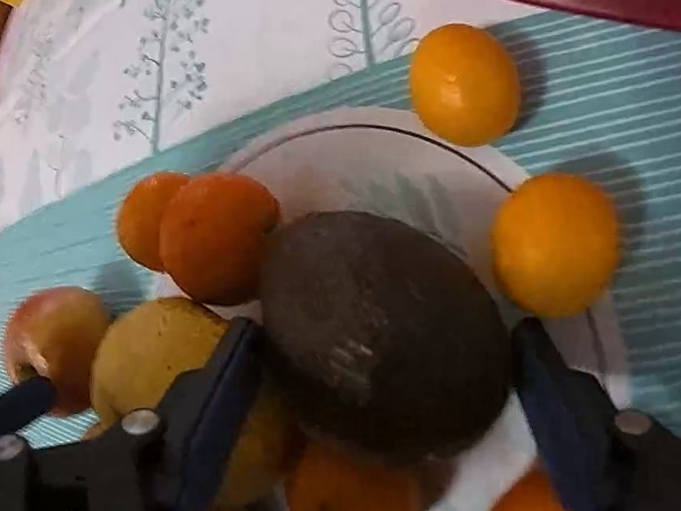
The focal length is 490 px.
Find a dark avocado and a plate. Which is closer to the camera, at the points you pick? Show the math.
Dark avocado: pixel (390, 345), depth ≈ 9.1 cm
Plate: pixel (354, 159), depth ≈ 16.7 cm
Comparison: 9.1 < 16.7
Answer: dark avocado
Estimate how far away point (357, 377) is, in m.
0.09
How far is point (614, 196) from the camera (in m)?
0.12
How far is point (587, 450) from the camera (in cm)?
6.6
